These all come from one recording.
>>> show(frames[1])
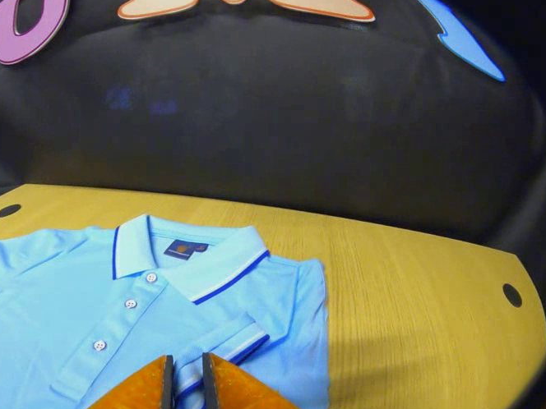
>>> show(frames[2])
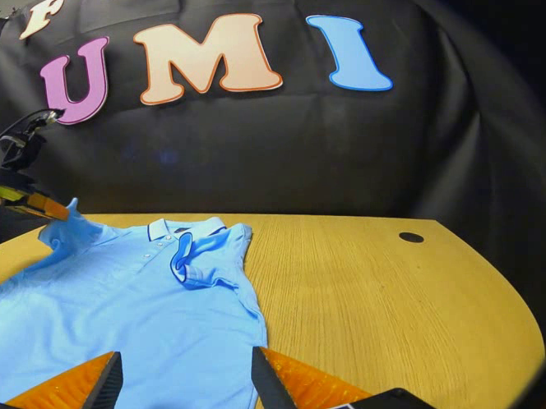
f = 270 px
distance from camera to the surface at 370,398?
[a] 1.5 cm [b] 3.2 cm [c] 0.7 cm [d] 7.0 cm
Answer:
[d]
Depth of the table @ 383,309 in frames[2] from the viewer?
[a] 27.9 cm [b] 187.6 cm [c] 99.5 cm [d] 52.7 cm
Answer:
[a]
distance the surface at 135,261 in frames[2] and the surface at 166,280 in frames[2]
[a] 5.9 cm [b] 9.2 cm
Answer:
[b]
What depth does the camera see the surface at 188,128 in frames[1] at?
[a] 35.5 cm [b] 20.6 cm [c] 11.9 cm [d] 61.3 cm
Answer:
[a]
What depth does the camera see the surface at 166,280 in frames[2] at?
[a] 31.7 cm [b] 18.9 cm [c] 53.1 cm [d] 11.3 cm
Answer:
[a]
